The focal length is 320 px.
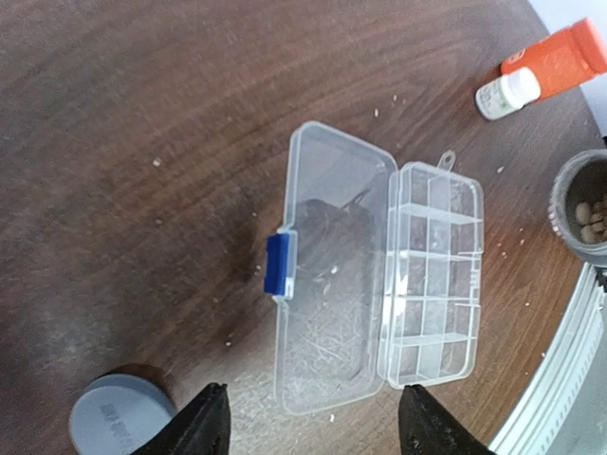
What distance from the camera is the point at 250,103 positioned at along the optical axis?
0.513 ft

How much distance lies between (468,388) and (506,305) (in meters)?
0.073

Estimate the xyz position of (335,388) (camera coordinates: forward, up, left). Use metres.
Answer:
(0.160, -0.082, -0.013)

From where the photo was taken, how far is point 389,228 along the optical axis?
0.586 feet

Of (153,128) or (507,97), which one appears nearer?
(153,128)

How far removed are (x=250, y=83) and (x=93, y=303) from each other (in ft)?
0.448

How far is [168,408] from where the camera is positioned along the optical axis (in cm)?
11.8

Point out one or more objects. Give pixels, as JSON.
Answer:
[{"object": "pills", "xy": [589, 220]}]

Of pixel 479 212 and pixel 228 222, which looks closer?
pixel 228 222

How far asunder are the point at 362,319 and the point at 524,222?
180 mm

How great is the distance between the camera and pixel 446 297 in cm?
18.9

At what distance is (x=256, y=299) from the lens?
150mm

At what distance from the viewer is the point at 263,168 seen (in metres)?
0.156

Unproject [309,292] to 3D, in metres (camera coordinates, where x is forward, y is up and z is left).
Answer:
(0.159, -0.028, 0.001)

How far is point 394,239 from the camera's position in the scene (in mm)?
176

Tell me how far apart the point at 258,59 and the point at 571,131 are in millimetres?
401

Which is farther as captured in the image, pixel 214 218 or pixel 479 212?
pixel 479 212

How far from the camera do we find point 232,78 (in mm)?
154
